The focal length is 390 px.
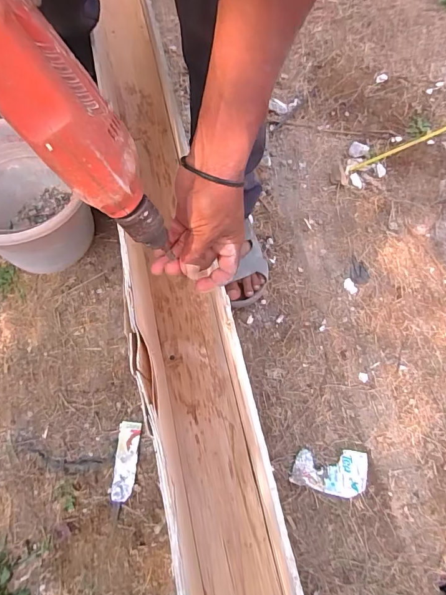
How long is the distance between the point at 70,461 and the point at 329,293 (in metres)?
0.560

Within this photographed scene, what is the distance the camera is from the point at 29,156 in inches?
30.99

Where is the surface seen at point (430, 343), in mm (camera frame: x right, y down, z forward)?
(377, 83, 711)

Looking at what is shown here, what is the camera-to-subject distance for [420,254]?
0.781 metres

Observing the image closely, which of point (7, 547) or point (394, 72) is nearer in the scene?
point (7, 547)

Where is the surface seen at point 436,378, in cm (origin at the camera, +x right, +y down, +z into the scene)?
(37.7, 14.3, 69.0)

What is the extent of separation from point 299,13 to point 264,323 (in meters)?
0.536

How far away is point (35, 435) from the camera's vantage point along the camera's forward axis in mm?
695

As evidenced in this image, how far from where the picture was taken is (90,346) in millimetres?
748

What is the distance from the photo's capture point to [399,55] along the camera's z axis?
1.004 m

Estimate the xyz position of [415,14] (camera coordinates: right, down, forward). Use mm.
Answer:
(526, -773, 1059)

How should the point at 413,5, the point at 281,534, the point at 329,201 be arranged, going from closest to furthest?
the point at 281,534 < the point at 329,201 < the point at 413,5

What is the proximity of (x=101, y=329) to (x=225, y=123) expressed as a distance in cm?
53.6

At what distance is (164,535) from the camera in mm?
626

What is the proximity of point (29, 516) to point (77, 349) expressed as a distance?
0.285 meters

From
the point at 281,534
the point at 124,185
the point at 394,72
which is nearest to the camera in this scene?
the point at 124,185

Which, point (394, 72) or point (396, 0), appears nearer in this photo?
point (394, 72)

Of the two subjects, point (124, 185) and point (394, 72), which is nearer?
point (124, 185)

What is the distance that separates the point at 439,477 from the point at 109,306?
2.155 ft

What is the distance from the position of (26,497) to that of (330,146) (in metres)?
0.963

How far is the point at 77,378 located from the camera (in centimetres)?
72.6

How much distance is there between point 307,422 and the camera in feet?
2.243

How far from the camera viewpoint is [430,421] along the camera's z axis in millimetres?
671
